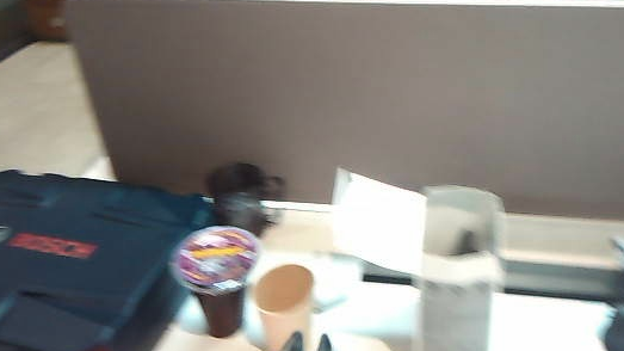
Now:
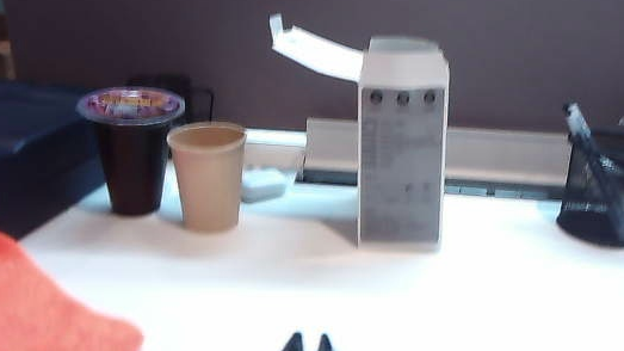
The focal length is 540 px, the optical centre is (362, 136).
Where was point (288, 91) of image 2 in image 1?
hidden
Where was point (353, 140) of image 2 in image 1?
hidden
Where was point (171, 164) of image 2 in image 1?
hidden
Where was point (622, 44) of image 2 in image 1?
out of view
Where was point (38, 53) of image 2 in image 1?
[123, 146]
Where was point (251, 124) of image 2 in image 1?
[314, 199]
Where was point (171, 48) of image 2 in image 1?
[239, 143]
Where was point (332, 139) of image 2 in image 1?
hidden
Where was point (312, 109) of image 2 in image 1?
hidden
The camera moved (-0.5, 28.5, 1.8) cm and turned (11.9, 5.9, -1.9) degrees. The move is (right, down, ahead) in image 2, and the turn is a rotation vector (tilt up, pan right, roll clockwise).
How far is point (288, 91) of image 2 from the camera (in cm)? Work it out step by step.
In image 1: hidden, so can't triangulate
Estimated depth ~ 74.9 cm
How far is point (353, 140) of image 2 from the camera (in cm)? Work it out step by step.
In image 1: hidden, so can't triangulate
Estimated depth ~ 72.1 cm
